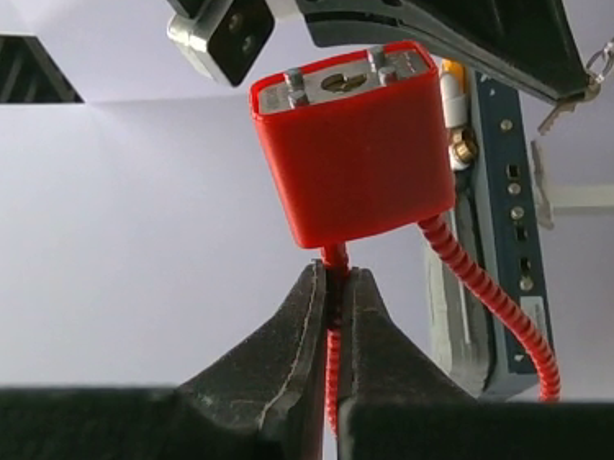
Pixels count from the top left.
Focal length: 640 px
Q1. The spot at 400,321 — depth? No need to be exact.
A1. ~0.87 m.

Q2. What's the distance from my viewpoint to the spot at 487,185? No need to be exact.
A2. ~0.60 m.

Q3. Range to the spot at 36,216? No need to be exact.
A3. ~1.03 m.

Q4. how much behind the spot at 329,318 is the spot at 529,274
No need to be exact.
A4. ~0.44 m.

